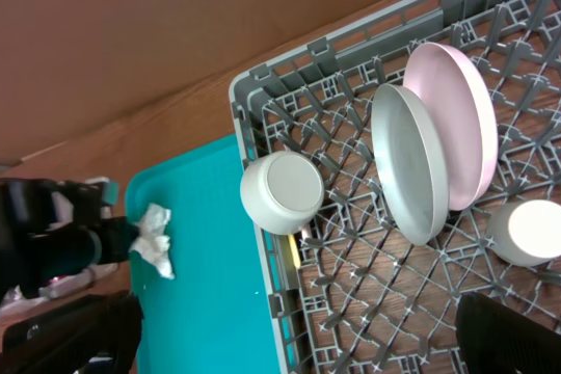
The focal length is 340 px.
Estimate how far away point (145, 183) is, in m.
0.67
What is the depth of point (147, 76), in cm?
64.0
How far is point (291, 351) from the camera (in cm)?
43.8
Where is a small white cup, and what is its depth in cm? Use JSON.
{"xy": [533, 230], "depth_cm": 32.7}
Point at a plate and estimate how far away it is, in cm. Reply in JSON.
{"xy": [443, 77], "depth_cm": 36.5}
